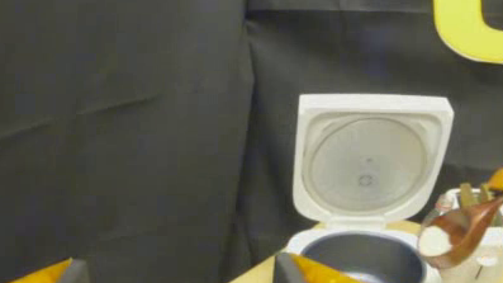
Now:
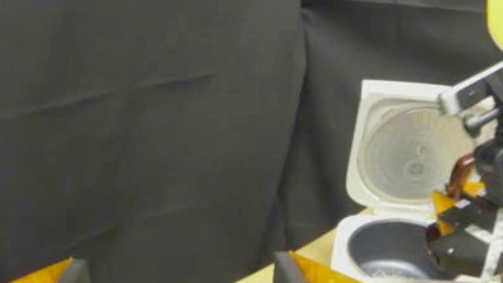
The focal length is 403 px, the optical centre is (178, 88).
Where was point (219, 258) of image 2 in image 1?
[184, 276]
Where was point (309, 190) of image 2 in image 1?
[270, 203]
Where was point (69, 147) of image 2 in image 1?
[15, 177]
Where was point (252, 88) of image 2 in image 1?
[199, 105]
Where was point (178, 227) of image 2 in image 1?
[136, 249]
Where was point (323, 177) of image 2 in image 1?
[279, 190]
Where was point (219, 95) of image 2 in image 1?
[165, 115]
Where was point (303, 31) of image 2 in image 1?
[248, 44]
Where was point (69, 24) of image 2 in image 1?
[4, 54]
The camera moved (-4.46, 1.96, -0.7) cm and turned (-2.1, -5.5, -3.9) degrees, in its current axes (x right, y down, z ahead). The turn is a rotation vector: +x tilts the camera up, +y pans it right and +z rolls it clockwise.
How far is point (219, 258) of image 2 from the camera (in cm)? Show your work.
Match in image 1: (184, 276)
Lens distortion: too large to triangulate
Estimated depth: about 114.1 cm
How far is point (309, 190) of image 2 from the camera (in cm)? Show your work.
Match in image 1: (270, 203)
Lens distortion: too large to triangulate
Estimated depth: about 124.2 cm
